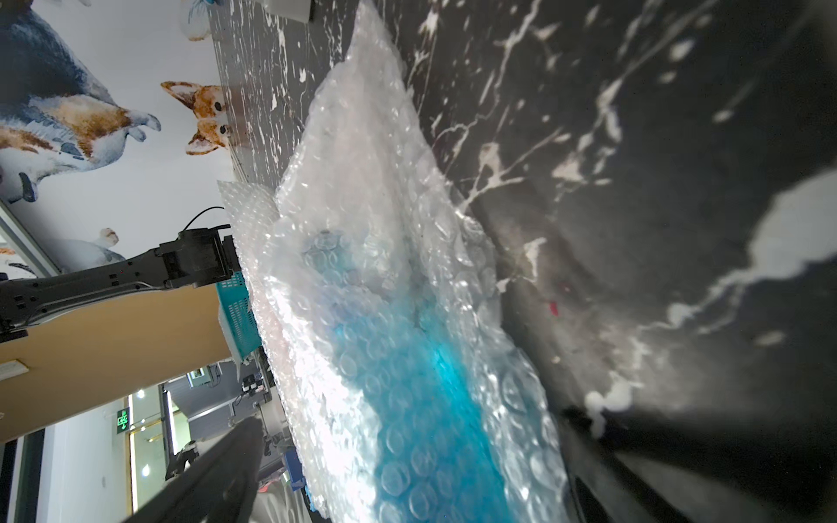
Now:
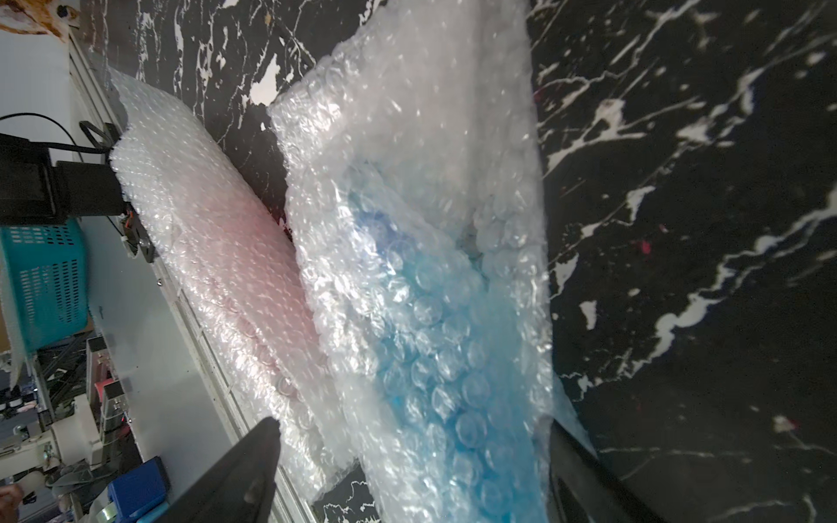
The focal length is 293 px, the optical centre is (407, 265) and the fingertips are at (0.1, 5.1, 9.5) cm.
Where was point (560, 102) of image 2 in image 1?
[452, 152]
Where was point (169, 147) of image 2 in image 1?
[249, 229]
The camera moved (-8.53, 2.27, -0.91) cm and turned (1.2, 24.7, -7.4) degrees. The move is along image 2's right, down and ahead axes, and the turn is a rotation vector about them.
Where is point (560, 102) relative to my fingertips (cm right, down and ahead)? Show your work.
In image 1: (452, 152)
Lens distortion: small
Without the rotation = (452, 152) rotated by (-1.2, -24.7, 7.4) degrees = (338, 156)
Disparity in x = 338 − 560 = -222 px
Pixels from centre = 338 − 407 = -69 px
Depth = (focal length × move right − pixels from centre × move ahead) ÷ disparity = (293 × (-8.53) − (-69) × (-0.91)) ÷ (-222) = (-2499.29 − 62.79) ÷ (-222) = -2562.08 ÷ (-222) = 11.5 cm
Right of the camera ≈ 6.0 cm
Down from the camera ≈ -6.0 cm
Offset = (right, down, depth) − fingertips = (6.0, -6.0, 11.5) − (0.1, 5.1, 9.5) = (5.9, -11.1, 2.0) cm
Between the fingers? no
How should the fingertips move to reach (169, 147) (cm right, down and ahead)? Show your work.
In image 1: (249, 229)
Lens distortion: small
Without the rotation = (249, 229) rotated by (-1.2, -24.7, 7.4) degrees = (30, 181)
Disparity in x = 30 − 169 = -139 px
Pixels from centre = 30 − 407 = -377 px
Depth = (focal length × move right − pixels from centre × move ahead) ÷ disparity = (293 × (-8.53) − (-377) × (-0.91)) ÷ (-139) = (-2499.29 − 343.07) ÷ (-139) = -2842.36 ÷ (-139) = 20.4 cm
Right of the camera ≈ -16.6 cm
Down from the camera ≈ -7.7 cm
Offset = (right, down, depth) − fingertips = (-16.6, -7.7, 20.4) − (0.1, 5.1, 9.5) = (-16.7, -12.8, 10.9) cm
Between the fingers? no
